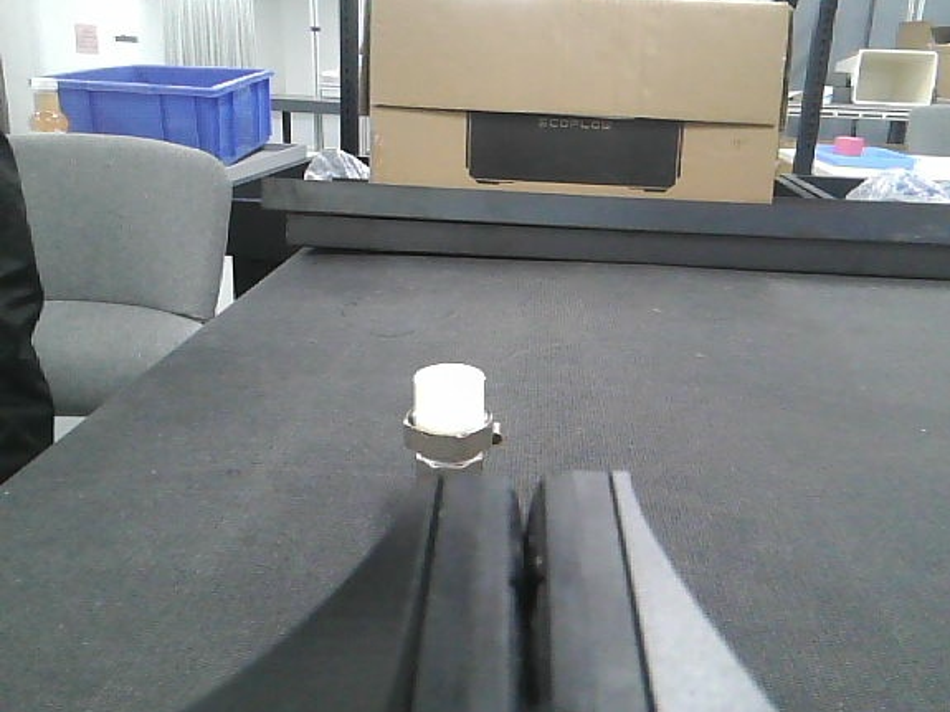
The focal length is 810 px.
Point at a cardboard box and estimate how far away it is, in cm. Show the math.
Pixel: (577, 94)
Edge pixels: (365, 85), (781, 104)
Span in the image = √((781 − 365)² + (104 − 85)²) = 416 px
Real span ≈ 45.9 cm
Distance from the camera = focal length × real span ÷ span in the image = 810 × 45.9 ÷ 416 = 89.4 cm
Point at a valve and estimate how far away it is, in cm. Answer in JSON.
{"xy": [450, 415], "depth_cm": 37.6}
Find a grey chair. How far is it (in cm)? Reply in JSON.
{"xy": [114, 246], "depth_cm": 112.8}
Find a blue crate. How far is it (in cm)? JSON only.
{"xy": [167, 106], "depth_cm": 142.8}
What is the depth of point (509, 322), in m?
0.71
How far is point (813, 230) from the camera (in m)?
0.88
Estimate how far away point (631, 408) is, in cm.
55.0
